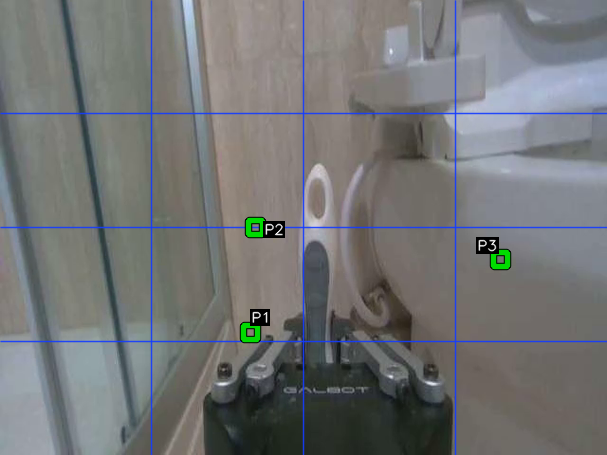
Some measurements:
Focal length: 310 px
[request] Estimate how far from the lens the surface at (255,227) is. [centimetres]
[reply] Around 78.6 cm
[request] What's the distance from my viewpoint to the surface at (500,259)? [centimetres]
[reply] Around 29.1 cm
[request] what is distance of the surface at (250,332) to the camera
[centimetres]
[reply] Around 81.3 cm
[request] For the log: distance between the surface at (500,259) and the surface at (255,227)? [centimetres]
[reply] Around 58.8 cm
